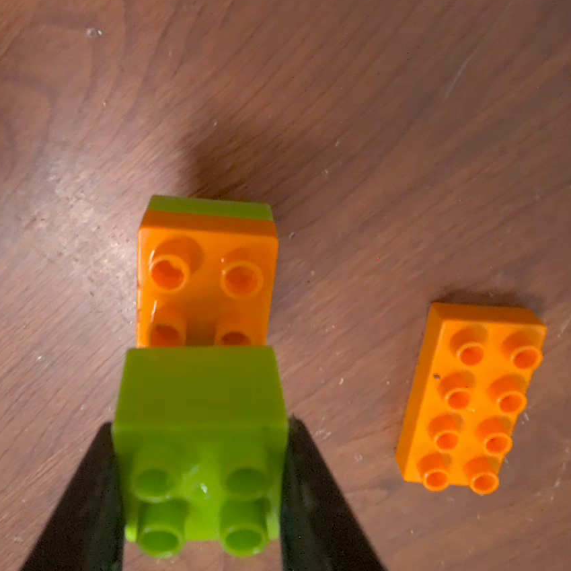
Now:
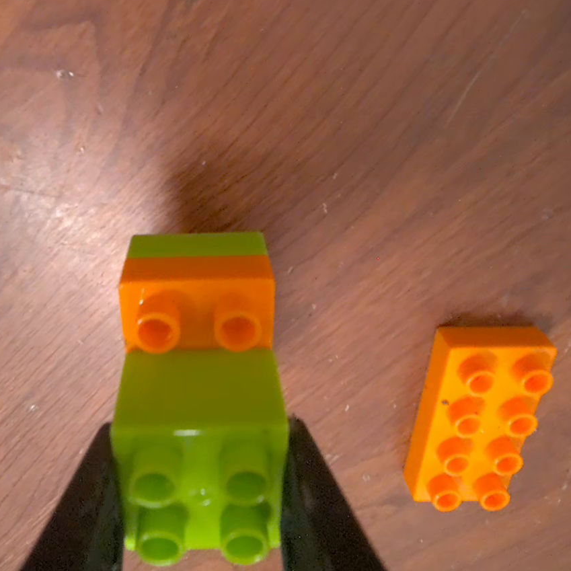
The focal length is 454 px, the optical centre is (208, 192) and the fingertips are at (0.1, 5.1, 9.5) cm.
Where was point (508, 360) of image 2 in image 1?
[499, 336]
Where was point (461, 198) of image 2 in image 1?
[455, 173]
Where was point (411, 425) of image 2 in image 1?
[404, 404]
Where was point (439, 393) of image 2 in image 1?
[431, 366]
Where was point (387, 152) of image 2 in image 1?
[384, 127]
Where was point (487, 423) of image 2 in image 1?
[478, 402]
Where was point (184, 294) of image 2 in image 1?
[195, 241]
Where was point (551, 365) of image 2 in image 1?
[541, 345]
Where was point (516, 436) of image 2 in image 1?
[506, 416]
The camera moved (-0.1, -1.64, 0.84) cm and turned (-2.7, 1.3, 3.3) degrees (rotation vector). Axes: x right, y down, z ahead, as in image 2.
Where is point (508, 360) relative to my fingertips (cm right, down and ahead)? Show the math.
In image 1: (499, 336)
Lens distortion: small
With the camera's turn undone = (499, 336) rotated by (2.7, -1.3, -3.3) degrees = (488, 295)
Parallax in y = 295 − 360 = -65 px
Pixels from centre = 295 − 192 = 103 px
Depth = (focal length × move down − pixels from centre × move ahead) ÷ parallax = (454 × (-1.64) − 103 × 0.84) ÷ (-65) = (-744.56 − 86.52) ÷ (-65) = -831.08 ÷ (-65) = 12.8 cm
Right of the camera ≈ 8.5 cm
Down from the camera ≈ 4.5 cm
Offset = (right, down, depth) − fingertips = (8.5, 4.5, 12.8) − (0.1, 5.1, 9.5) = (8.4, -0.6, 3.3) cm
Would the fingertips close on that exact spot? no
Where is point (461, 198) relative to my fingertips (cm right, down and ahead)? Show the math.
In image 1: (455, 173)
Lens distortion: small
With the camera's turn undone = (455, 173) rotated by (2.7, -1.3, -3.3) degrees = (441, 138)
Parallax in y = 138 − 198 = -60 px
Pixels from centre = 138 − 192 = -54 px
Depth = (focal length × move down − pixels from centre × move ahead) ÷ parallax = (454 × (-1.64) − (-54) × 0.84) ÷ (-60) = (-744.56 − (-45.36)) ÷ (-60) = -699.2 ÷ (-60) = 11.7 cm
Right of the camera = (x − centre x) × depth ÷ focal length = (461 − 208) × 11.7 ÷ 454 = 6.5 cm
Down from the camera = (y − centre y) × depth ÷ focal length = (198 − 192) × 11.7 ÷ 454 = 0.2 cm
Offset = (right, down, depth) − fingertips = (6.5, 0.2, 11.7) − (0.1, 5.1, 9.5) = (6.4, -4.9, 2.2) cm
Would the fingertips close on that exact spot? no
